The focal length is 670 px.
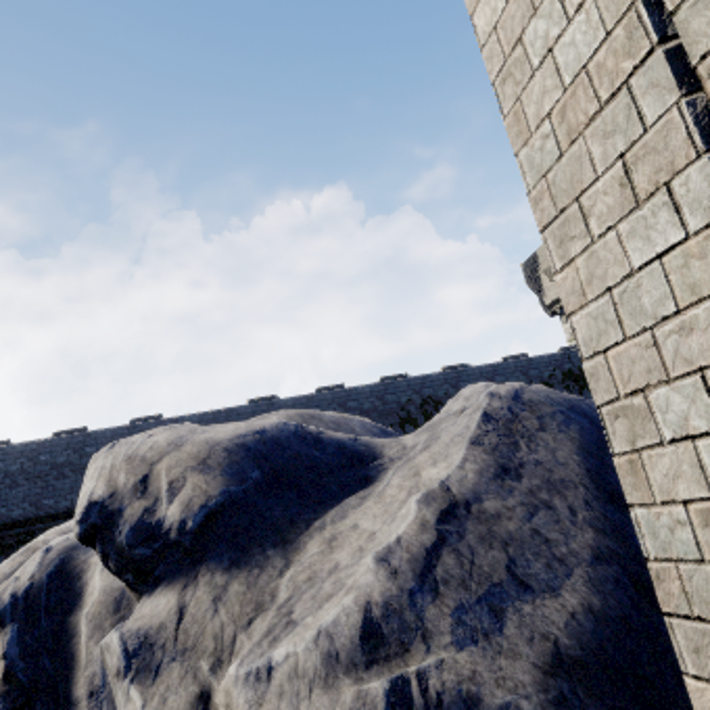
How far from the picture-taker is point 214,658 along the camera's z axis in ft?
9.99

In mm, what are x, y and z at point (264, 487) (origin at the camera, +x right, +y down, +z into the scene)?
(-567, 803, 4147)

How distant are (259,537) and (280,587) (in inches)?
16.6

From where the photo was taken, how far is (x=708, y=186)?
6.28 feet

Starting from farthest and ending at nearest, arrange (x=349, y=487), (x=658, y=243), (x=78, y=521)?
(x=349, y=487), (x=78, y=521), (x=658, y=243)

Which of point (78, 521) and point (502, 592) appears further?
point (78, 521)

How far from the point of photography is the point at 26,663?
4525mm

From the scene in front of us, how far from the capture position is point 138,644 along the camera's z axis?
3195 millimetres

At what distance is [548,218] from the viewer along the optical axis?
2.73 metres

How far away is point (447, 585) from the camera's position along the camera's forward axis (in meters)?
2.91

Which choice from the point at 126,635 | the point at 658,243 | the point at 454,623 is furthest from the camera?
the point at 126,635

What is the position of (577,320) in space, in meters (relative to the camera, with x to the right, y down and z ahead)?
(0.87, -0.14, 2.66)

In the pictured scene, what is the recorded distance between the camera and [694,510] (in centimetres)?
223

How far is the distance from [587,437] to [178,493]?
255 cm

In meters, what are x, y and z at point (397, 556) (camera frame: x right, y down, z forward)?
(0.18, 0.88, 3.04)

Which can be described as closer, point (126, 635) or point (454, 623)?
point (454, 623)

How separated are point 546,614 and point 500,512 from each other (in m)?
0.65

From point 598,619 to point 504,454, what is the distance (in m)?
1.18

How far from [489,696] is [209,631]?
1.34 m

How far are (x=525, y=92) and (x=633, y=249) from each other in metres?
0.89

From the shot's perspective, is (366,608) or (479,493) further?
(479,493)

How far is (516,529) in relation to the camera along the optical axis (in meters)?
3.33

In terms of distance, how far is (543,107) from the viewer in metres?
2.62
